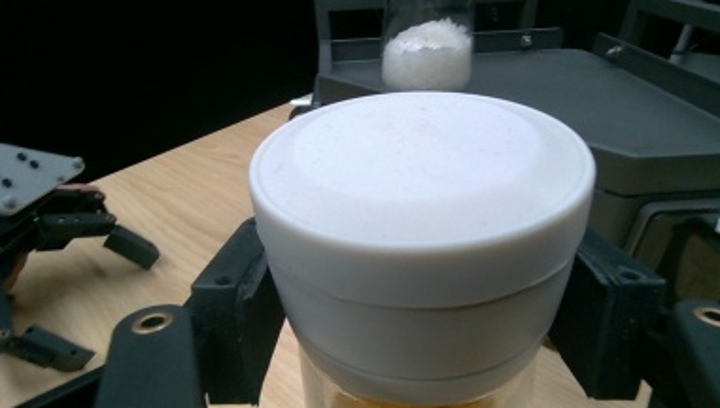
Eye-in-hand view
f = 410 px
The surface at (68, 216) and the surface at (237, 310) differ in depth, and the closer of them is the surface at (237, 310).
Checking the surface at (628, 380) against the surface at (174, 282), the farther from the camera turns out to be the surface at (174, 282).
By my estimate, the surface at (102, 303) is 26.6 cm from the camera.
The distance between the lens and the surface at (225, 339) is 6.7 cm.
Along the camera's viewing axis, the surface at (649, 365) is 6.3 cm out.
The direct distance between the surface at (628, 380) and the surface at (649, 365) works out to 0.6 cm.
The straight-line distance between the surface at (68, 216) and the surface at (174, 282) is 7.4 cm.
